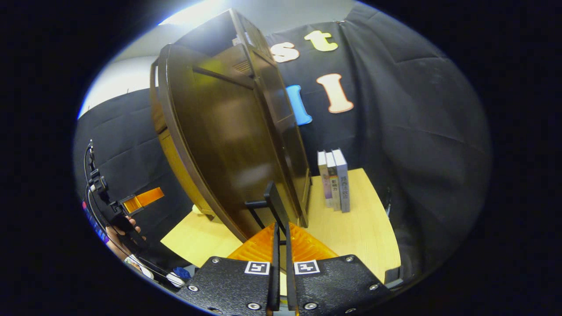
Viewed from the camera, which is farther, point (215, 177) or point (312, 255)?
point (215, 177)

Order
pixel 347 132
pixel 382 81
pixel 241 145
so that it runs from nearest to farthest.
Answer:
1. pixel 241 145
2. pixel 382 81
3. pixel 347 132

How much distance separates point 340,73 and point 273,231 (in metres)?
1.040

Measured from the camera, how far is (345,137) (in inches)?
33.57

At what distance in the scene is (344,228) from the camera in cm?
39.2

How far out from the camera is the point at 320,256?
7.4 centimetres

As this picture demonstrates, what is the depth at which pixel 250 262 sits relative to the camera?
2.52 inches

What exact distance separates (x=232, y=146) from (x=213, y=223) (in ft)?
2.220

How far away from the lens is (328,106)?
82.0cm

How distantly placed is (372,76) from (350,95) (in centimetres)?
23.1

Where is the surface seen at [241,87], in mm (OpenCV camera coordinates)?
(-81, -166, 233)

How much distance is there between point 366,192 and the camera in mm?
530

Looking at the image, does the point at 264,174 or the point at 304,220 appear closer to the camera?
the point at 264,174

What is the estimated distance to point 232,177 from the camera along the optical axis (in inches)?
6.54

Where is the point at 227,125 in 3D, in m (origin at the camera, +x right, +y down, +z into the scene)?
(-0.074, -0.055, 0.175)

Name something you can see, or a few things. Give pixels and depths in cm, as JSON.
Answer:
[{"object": "door panel", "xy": [228, 144], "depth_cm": 17.2}]

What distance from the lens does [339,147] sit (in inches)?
34.79

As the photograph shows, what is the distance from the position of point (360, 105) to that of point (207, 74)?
921mm
